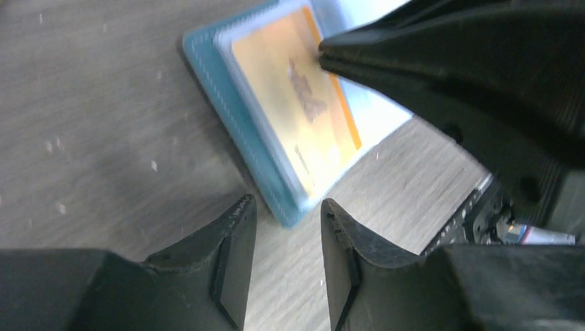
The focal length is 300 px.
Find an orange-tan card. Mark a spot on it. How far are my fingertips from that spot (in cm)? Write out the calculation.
Where the fingertips would meet: at (287, 203), depth ≈ 14.9 cm
Orange-tan card: at (297, 92), depth ≈ 14.7 cm
Forward = object depth - fingertip depth = 14.7 - 14.9 = -0.2 cm
Right of the fingertips ≈ 0.5 cm
Down from the fingertips ≈ -5.4 cm
Straight-line distance = sqrt(forward^2 + right^2 + down^2) = sqrt((-0.2)^2 + 0.5^2 + (-5.4)^2) = 5.4 cm
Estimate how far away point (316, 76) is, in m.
0.152
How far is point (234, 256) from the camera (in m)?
0.093
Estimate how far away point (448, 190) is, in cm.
27.5
